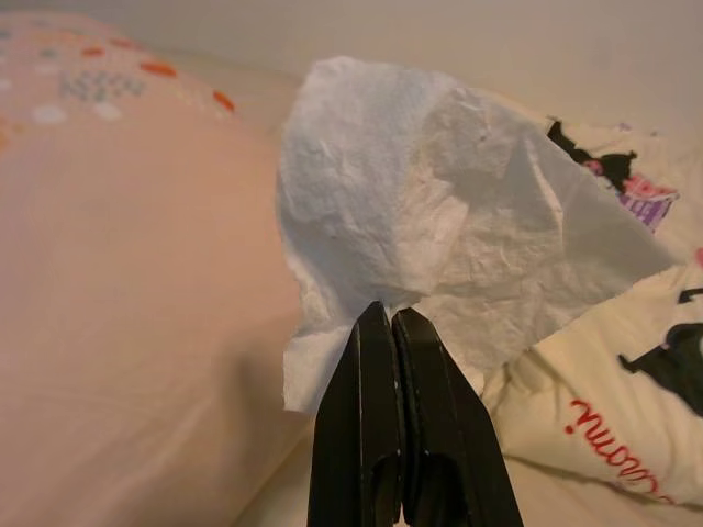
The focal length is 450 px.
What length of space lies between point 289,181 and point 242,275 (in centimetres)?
18.0

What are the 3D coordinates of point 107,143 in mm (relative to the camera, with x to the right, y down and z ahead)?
(-174, -84, 318)

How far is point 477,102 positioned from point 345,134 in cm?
3.2

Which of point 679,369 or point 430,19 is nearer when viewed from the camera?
point 679,369

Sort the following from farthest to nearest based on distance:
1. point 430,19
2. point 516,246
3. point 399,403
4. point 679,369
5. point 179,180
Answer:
1. point 430,19
2. point 679,369
3. point 179,180
4. point 516,246
5. point 399,403

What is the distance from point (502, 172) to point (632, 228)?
0.100ft

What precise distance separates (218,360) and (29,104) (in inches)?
9.68

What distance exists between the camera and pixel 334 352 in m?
0.118

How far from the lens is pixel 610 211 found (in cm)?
9.8

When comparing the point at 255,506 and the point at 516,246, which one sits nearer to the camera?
the point at 516,246

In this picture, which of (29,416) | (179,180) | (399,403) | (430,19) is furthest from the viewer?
(430,19)

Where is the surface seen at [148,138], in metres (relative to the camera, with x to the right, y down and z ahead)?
(-0.149, -0.090, 0.330)

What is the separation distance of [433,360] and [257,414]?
22.3 centimetres

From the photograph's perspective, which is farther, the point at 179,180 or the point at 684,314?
the point at 684,314

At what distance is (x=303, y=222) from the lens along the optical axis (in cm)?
12.0

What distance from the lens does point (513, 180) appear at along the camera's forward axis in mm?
106

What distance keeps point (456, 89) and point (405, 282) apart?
46 millimetres

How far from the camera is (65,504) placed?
0.730 ft

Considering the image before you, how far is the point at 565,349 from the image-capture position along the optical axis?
0.401 m

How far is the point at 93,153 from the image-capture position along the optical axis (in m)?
0.309

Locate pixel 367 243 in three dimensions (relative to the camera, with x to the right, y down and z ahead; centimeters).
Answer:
(0.4, -0.4, 11.0)

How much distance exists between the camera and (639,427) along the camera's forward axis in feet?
1.258

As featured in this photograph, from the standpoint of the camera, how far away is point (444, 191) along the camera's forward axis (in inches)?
4.34
